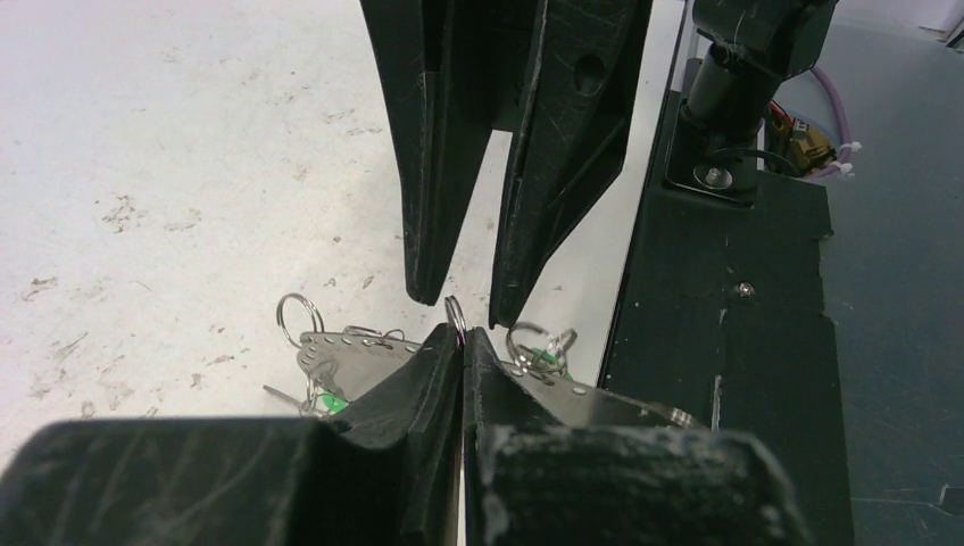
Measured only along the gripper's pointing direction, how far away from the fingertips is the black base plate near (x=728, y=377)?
2.3 inches

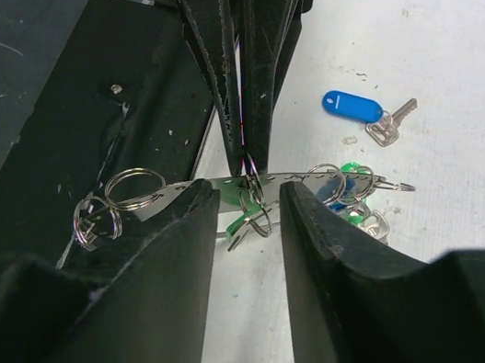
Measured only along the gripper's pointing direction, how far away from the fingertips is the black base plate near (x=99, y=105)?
5.6 inches

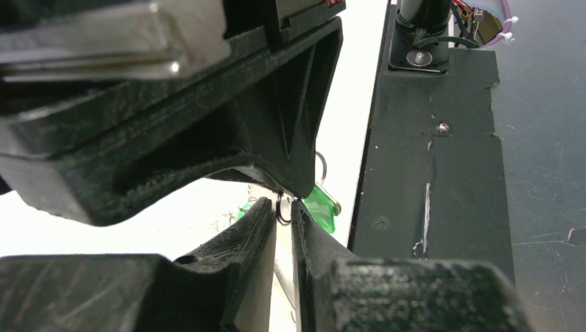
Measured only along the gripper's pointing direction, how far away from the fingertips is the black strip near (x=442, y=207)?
2.7 inches

